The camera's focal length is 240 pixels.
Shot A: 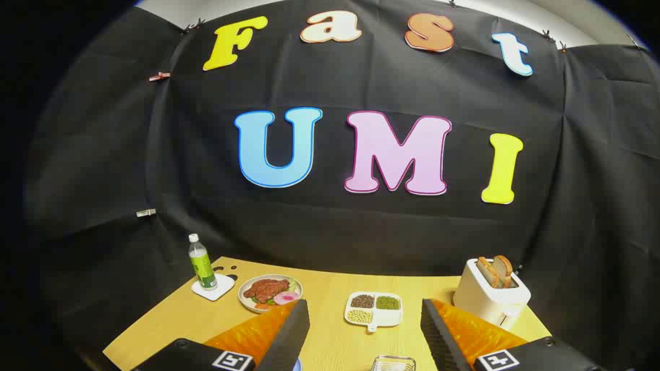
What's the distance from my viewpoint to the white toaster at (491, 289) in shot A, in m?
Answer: around 0.376 metres
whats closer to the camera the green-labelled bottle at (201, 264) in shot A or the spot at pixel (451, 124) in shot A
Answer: the green-labelled bottle at (201, 264) in shot A
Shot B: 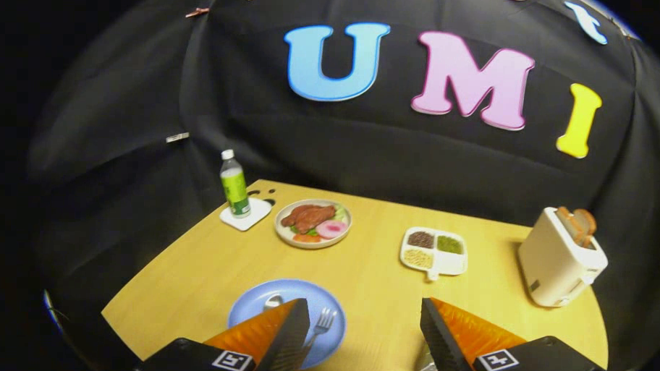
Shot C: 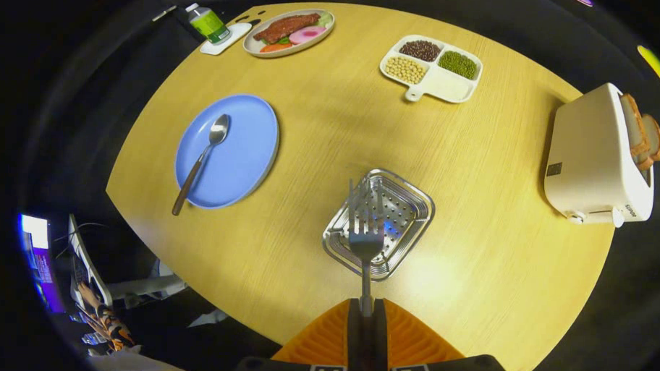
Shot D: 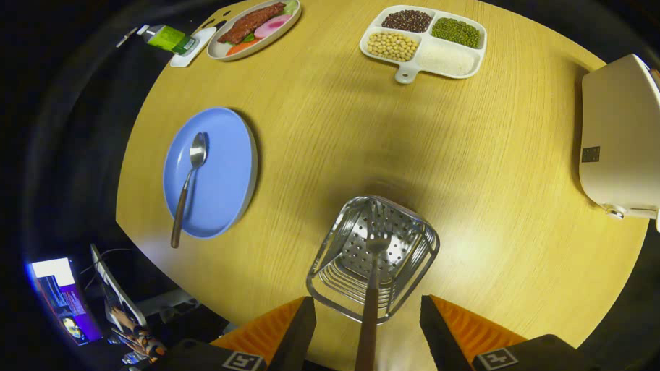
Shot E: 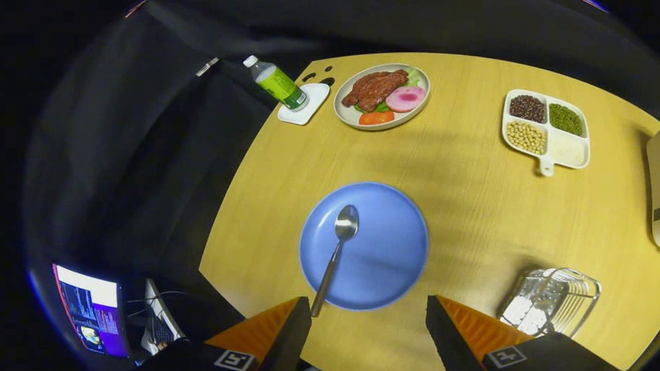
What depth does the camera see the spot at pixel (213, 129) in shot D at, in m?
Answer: around 0.334 metres
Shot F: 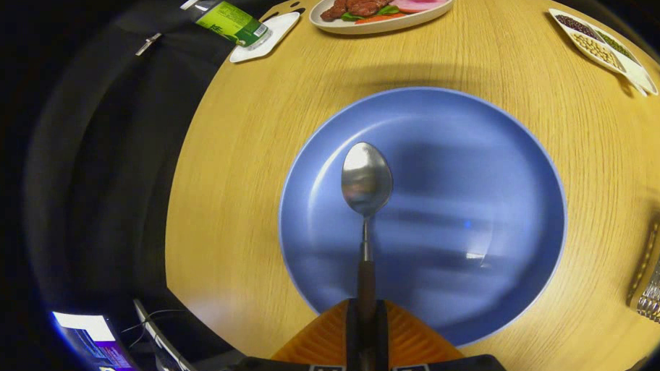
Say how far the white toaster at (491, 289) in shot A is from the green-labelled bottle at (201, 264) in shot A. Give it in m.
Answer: around 0.814 metres
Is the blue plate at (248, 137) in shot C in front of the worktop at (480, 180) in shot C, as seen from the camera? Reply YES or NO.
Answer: NO
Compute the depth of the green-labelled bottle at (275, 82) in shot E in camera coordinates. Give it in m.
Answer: around 0.491 metres
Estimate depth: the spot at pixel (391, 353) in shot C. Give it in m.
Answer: around 0.070 metres
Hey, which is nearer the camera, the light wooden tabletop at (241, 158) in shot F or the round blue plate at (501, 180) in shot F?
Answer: the round blue plate
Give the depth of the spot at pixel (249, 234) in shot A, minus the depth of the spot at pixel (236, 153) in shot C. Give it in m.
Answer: 0.546 metres
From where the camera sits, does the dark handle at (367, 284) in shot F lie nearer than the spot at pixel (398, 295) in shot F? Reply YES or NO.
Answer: YES
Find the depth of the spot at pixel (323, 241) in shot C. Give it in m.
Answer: around 0.302 metres
